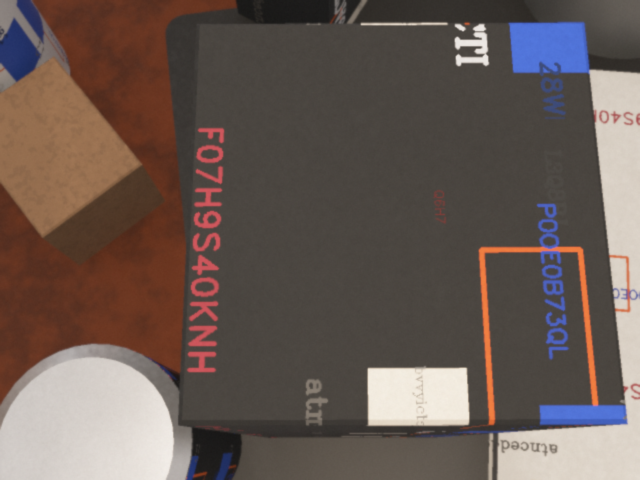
The distance from the camera to point (0, 195) is 35.0 centimetres.
From the lens, point (514, 478) is about 29.8 centimetres away.
The range from the camera to point (131, 315) is 33.5 centimetres.
Taking depth into account, point (618, 43) and point (162, 443) are 28.5 centimetres apart.
The front-to-back separation from point (162, 443) back to point (606, 132) is 14.7 centimetres.
The estimated distance from point (0, 195) to point (473, 272) is 28.7 centimetres.
Point (131, 315) and the box located at (69, 165) are 7.4 centimetres apart.
